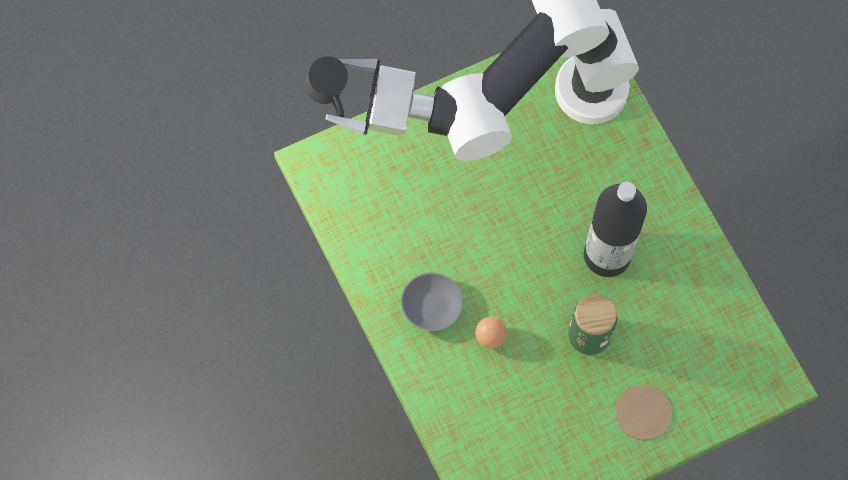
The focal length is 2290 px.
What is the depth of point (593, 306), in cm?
403.1
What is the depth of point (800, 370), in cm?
412.6
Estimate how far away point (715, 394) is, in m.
4.105
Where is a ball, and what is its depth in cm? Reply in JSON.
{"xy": [491, 332], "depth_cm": 407.5}
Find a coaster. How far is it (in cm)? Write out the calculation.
Position in the image: (643, 412)
Opposite edges: (615, 412), (671, 412)
Span in pixels = 671 - 615 = 56 px
Physical span: about 10.0 cm
Distance = focal length * physical span / span in pixels = 2290 * 10.0 / 56 = 408.9 cm
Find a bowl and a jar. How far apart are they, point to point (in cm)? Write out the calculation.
Bowl: pixel (431, 301), depth: about 414.7 cm
Jar: pixel (592, 324), depth: about 401.8 cm
Gap across the image: about 28.4 cm
Depth gap = 414.7 - 401.8 = 12.9 cm
Distance = sqrt(gap across the image^2 + depth gap^2) = sqrt(28.4^2 + 12.9^2) = 31.2 cm
